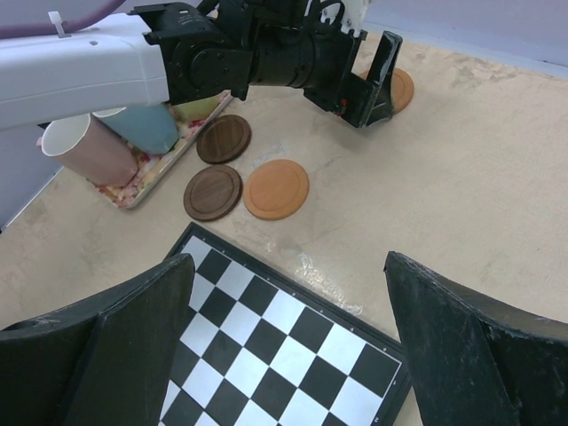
Input: Which border of the frame, right or left, lies furthest from the light blue cup?
Output: right
Input: Which way should the camera turn, left or right, for the light blue cup to still be visible after whatever is at the centre of the current view has left the frame?
Output: left
